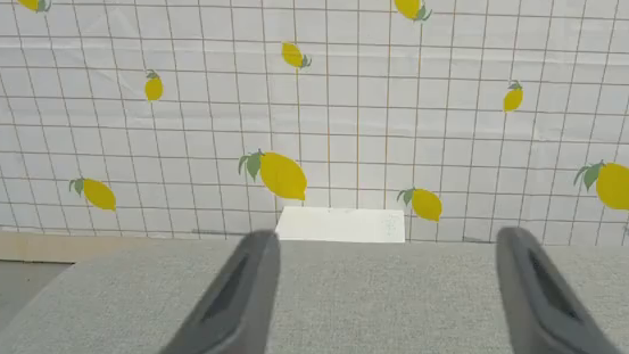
the surface at (380, 195) behind the surface at (482, 351) (depth)	60.4 cm
range to the surface at (134, 101)	91.6 cm
the surface at (539, 214) depth estimate	91.1 cm
